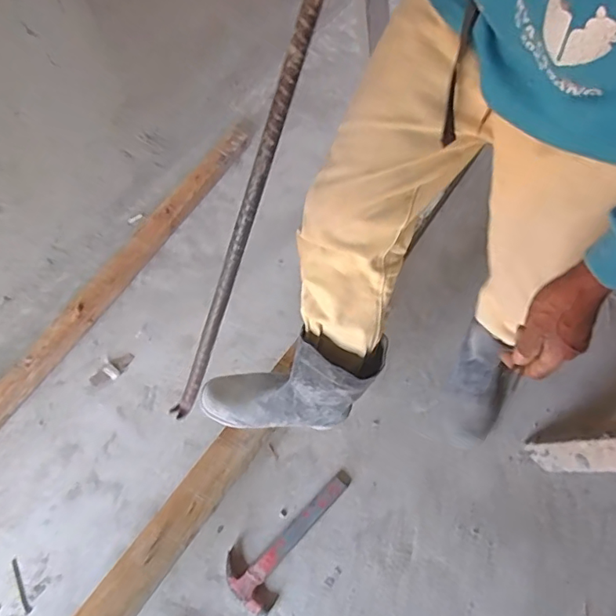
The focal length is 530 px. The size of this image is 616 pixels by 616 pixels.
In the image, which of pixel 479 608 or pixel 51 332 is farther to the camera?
pixel 51 332

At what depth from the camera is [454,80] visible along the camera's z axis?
0.530 m

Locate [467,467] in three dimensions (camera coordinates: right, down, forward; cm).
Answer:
(31.8, 31.8, 103.0)

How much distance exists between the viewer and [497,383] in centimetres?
107.1

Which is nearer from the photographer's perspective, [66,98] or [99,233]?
[66,98]

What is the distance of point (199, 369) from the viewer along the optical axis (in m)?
0.792

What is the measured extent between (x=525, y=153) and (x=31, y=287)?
42.27 inches

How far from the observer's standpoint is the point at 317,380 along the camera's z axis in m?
0.800

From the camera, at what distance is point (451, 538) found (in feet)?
3.166

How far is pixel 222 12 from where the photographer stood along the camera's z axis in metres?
1.270

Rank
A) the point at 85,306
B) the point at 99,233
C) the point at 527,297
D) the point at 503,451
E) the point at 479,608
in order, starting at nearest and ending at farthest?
the point at 527,297 < the point at 479,608 < the point at 503,451 < the point at 85,306 < the point at 99,233

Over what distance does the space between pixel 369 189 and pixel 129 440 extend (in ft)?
2.470

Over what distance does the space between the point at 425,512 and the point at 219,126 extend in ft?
3.513

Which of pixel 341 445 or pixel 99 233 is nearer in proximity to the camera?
pixel 341 445

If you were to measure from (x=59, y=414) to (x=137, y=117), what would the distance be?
68.4 centimetres

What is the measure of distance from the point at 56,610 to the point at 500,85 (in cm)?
105.3

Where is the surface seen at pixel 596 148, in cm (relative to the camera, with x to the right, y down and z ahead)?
(27.3, -14.9, 49.7)

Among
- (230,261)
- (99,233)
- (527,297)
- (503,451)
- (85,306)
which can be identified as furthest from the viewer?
(99,233)

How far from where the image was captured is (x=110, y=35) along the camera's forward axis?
1.083m

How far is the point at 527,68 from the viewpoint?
48.1 cm

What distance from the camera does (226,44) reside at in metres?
1.322

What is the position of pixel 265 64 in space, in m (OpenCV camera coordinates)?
(-0.112, -0.646, 1.425)

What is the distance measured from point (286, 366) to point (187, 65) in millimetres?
774
